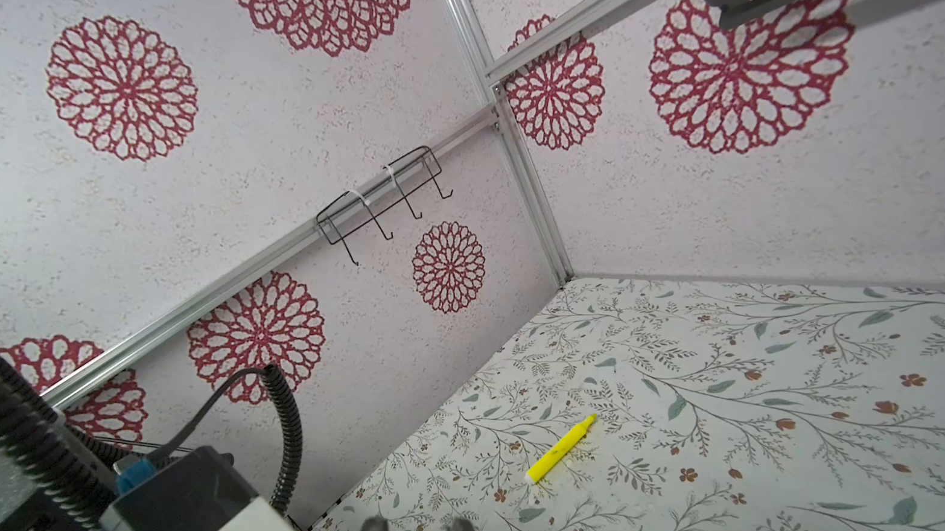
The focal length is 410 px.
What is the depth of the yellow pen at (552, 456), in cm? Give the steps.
Physical span ≈ 12.3 cm
Opposite edges: (527, 481), (595, 414)
Span in the image = √((595 - 527)² + (481 - 414)²) = 95 px
Depth = focal length × physical span / span in the image = 410 × 12.3 / 95 = 53.1 cm
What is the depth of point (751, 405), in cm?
43.7
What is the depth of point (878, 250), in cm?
49.3
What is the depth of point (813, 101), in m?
0.466
